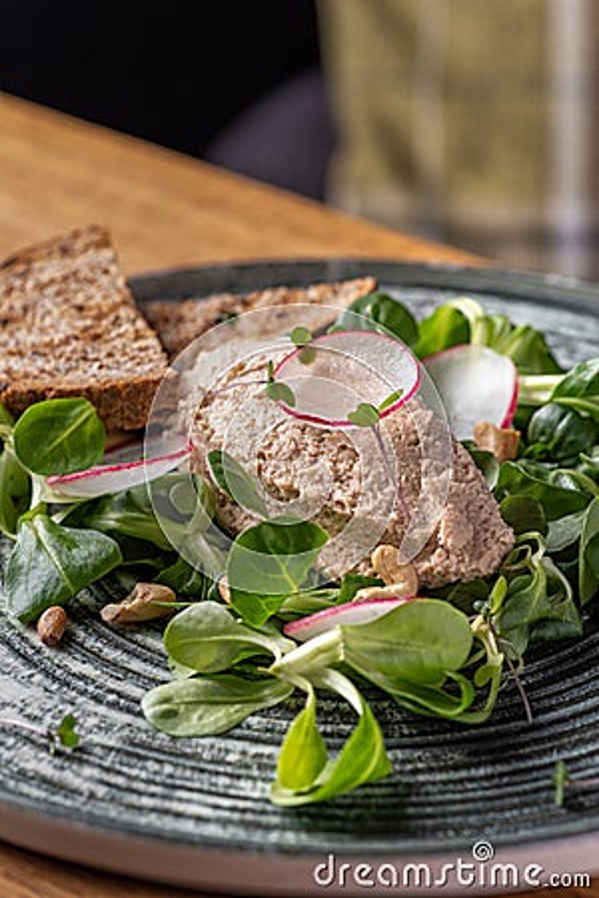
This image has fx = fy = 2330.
Which sits in front relative to the camera, the rye bread slice at column 234, row 304 or the pink radish slice at column 348, row 376?
=> The pink radish slice
Length of the pink radish slice at column 348, row 376, in centimetres? A rough figure will do.
=> 4 centimeters
How far is the green salad leaf at column 58, row 438 from me, looking through this camera, in centimetres? A rough figure will do.
=> 65 centimeters
Please check if the green salad leaf at column 58, row 438's width goes beyond 1 centimeter.
=> Yes
